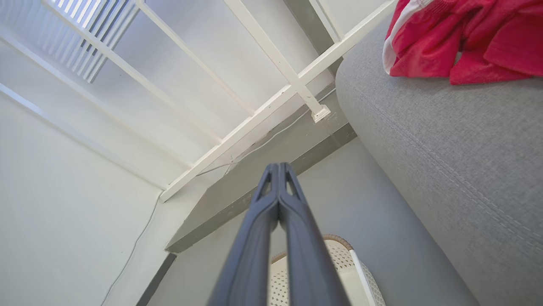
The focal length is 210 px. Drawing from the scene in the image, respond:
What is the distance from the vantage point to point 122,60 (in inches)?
26.39

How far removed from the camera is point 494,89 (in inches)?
7.19

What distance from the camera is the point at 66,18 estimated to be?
0.637 m

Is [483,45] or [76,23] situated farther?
[76,23]

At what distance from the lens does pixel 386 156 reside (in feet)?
1.002

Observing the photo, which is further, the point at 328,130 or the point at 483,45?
the point at 328,130

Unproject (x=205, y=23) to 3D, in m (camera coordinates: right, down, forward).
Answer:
(-0.265, -0.522, 0.825)

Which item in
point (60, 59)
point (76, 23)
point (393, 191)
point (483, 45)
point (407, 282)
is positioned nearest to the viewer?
point (483, 45)

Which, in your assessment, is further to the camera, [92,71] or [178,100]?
[178,100]

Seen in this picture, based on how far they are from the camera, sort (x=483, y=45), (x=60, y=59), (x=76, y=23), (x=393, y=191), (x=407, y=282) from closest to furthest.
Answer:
(x=483, y=45) < (x=407, y=282) < (x=393, y=191) < (x=76, y=23) < (x=60, y=59)

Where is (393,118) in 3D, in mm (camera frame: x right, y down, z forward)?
(164, -45, 275)

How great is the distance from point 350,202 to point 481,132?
0.457 m

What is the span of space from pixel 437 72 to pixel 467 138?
2.91 inches

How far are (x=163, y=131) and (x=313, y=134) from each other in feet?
2.400

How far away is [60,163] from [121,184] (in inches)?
8.99

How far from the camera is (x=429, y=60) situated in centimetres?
20.7

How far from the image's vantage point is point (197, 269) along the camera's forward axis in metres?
0.897

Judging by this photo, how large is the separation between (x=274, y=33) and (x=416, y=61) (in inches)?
31.02

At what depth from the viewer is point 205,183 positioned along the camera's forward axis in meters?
1.156

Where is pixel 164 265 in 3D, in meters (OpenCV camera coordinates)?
(-0.543, 0.574, 1.045)

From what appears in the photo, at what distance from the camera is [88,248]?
33.19 inches

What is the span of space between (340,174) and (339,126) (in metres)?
0.168

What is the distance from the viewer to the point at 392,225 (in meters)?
0.494
